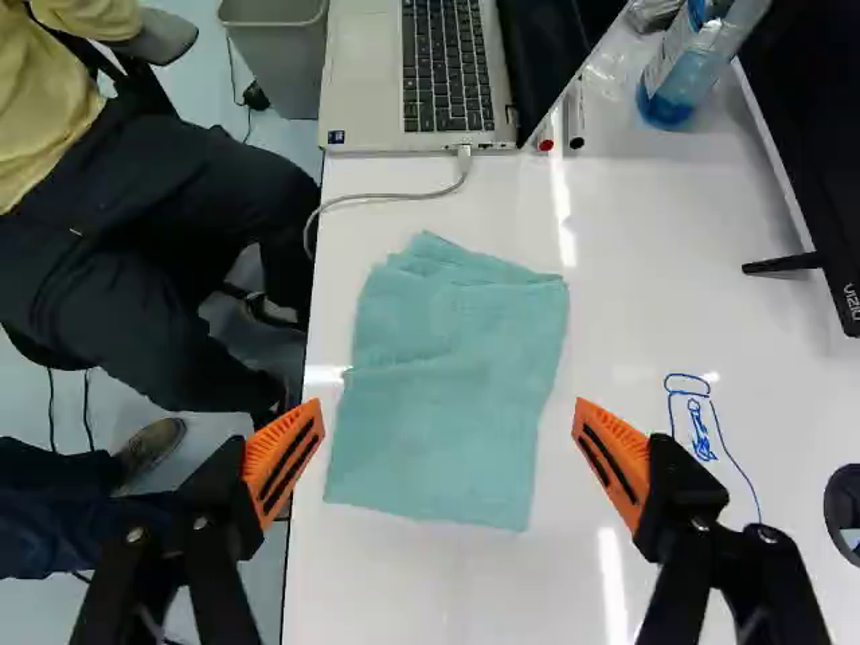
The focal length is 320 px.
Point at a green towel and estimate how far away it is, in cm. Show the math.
Position in the image: (450, 384)
Edge pixels: (422, 519), (474, 252)
Size in the image = √((474 - 422)² + (519 - 252)²) = 272 px
True size ≈ 24.0 cm
Distance from the camera = focal length · true size / size in the image = 320 · 24.0 / 272 = 28.2 cm
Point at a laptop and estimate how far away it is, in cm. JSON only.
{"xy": [422, 75], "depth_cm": 38.1}
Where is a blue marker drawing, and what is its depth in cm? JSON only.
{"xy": [699, 422], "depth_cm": 29.0}
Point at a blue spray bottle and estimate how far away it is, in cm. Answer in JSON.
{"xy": [684, 67], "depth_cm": 32.6}
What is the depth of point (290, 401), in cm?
102.8
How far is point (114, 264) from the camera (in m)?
0.515
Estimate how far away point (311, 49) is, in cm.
106.2
